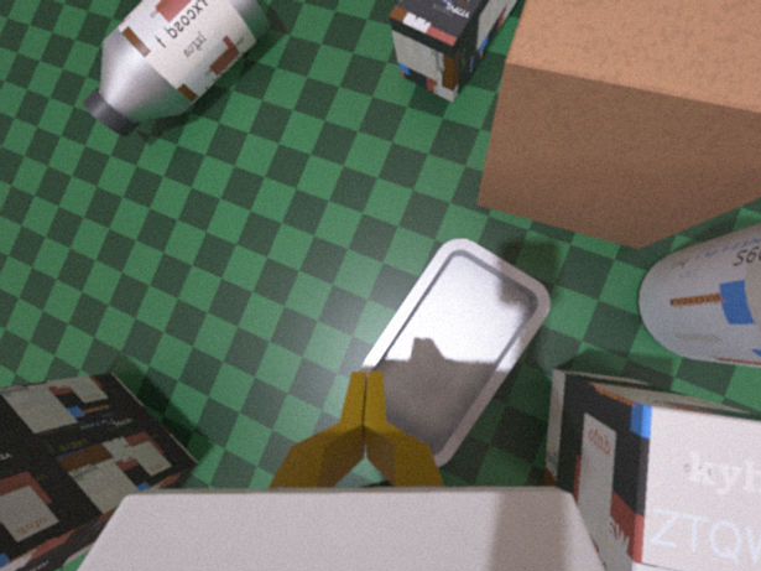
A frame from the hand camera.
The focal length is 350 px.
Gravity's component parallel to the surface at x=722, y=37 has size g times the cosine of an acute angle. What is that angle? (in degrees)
90

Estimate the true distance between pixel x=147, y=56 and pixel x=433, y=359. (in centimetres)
27.2

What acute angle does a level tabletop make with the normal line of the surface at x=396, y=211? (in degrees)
90

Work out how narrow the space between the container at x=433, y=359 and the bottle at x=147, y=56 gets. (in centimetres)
20.9

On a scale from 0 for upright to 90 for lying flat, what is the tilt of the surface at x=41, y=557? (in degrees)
0

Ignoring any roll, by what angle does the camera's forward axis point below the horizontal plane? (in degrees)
77

